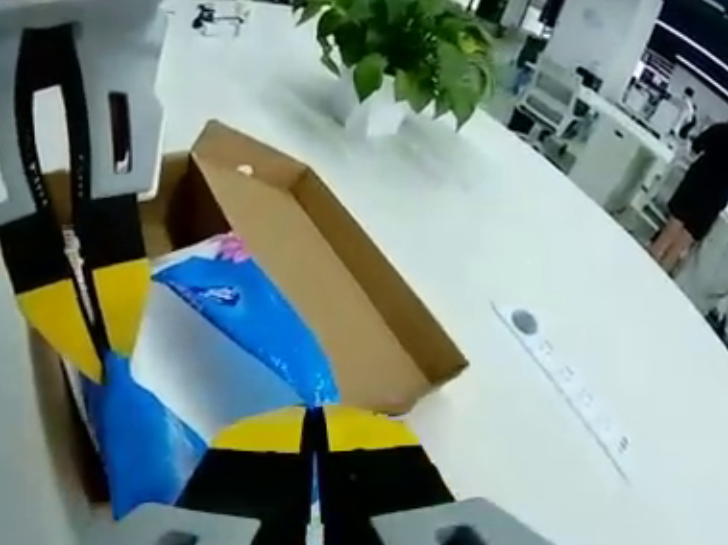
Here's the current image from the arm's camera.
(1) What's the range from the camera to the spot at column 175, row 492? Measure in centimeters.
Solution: 11 centimeters
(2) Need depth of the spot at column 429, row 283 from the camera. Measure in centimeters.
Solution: 48 centimeters
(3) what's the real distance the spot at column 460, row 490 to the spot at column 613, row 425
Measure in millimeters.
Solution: 246 millimeters
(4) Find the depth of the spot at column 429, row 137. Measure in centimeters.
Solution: 80 centimeters
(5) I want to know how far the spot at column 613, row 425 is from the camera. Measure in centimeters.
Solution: 40 centimeters
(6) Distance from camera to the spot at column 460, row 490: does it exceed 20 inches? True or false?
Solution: false
